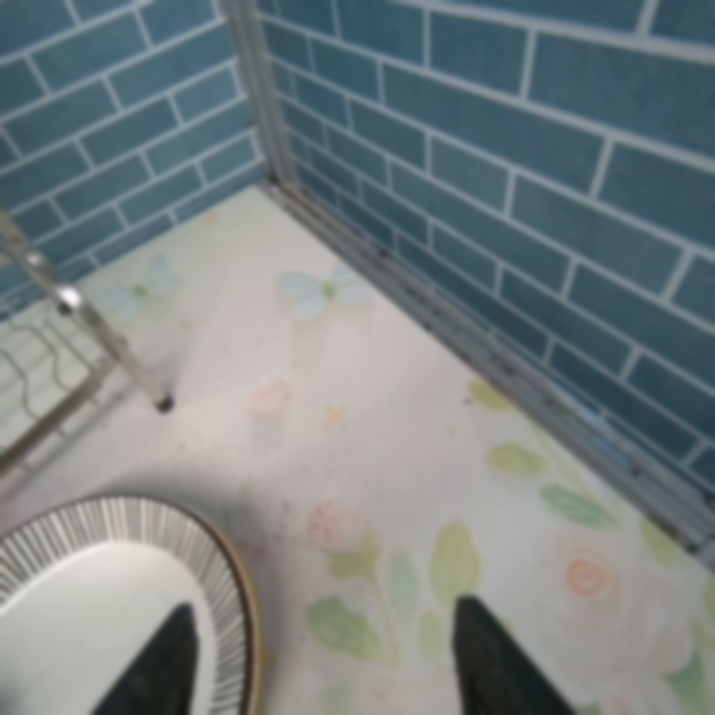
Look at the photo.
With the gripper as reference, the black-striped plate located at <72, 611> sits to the left.
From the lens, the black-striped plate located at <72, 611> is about 0.307 meters away.
